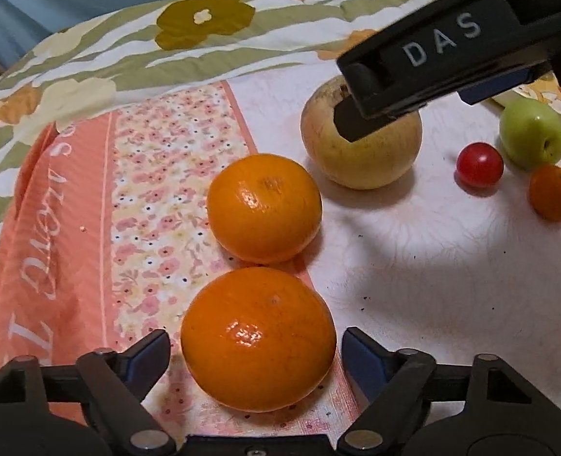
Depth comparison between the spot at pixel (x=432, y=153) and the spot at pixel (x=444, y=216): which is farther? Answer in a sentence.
It's the spot at pixel (x=432, y=153).
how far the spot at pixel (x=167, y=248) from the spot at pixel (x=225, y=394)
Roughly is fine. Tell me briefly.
Roughly 0.11 m in a straight line.
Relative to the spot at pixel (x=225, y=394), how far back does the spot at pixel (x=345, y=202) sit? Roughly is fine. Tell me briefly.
Roughly 0.10 m.
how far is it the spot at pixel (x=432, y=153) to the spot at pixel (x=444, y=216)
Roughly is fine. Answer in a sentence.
I'd say 0.06 m.
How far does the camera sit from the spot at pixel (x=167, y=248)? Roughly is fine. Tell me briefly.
About 0.21 m from the camera.
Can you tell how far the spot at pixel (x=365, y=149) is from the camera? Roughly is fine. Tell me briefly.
0.18 m.
